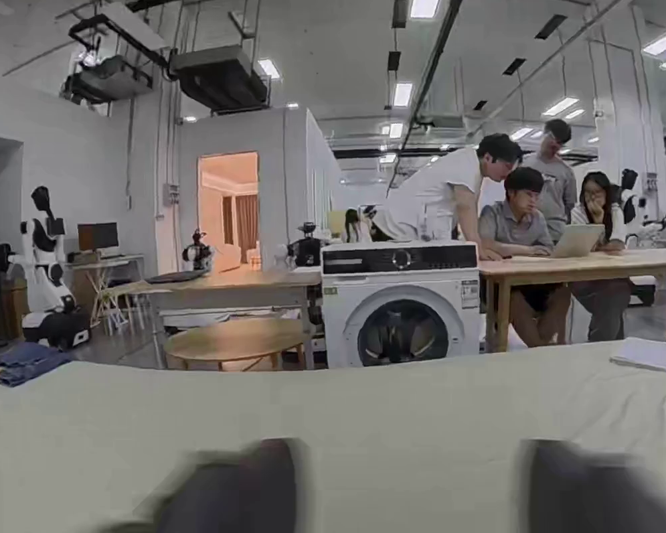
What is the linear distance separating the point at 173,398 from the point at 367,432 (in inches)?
17.70

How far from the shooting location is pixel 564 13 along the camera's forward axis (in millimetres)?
5314

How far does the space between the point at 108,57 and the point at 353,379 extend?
239.31 inches

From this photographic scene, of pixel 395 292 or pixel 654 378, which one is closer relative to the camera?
pixel 654 378

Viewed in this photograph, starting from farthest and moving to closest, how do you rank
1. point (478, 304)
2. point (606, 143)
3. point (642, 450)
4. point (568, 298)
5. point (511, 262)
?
point (606, 143), point (568, 298), point (511, 262), point (478, 304), point (642, 450)

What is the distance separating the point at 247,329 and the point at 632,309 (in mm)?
3820

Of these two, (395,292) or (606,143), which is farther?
(606,143)

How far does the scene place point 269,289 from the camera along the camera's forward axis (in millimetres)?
1510

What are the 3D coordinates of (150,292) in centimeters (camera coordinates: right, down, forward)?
(-76.6, 10.1, 149.1)

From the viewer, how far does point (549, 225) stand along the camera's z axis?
2.161m

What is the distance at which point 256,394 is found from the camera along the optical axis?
78.7 centimetres

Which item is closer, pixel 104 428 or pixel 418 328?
pixel 104 428

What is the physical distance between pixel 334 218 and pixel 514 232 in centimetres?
578.2

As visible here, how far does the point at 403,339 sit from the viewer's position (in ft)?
4.817

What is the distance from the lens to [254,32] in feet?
22.132

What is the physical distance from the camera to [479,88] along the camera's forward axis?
847.4 cm

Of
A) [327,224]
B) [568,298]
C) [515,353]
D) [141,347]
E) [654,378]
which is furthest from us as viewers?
[327,224]

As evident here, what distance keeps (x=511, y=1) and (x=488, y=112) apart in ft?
11.544

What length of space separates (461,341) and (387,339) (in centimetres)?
28.8

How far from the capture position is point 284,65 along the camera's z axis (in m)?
8.189

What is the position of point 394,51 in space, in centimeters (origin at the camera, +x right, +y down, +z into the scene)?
(121.5, -493.4, 777.2)

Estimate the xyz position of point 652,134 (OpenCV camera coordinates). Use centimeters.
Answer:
(532.2, -236.4, 464.3)

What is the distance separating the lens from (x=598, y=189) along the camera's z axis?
1846mm
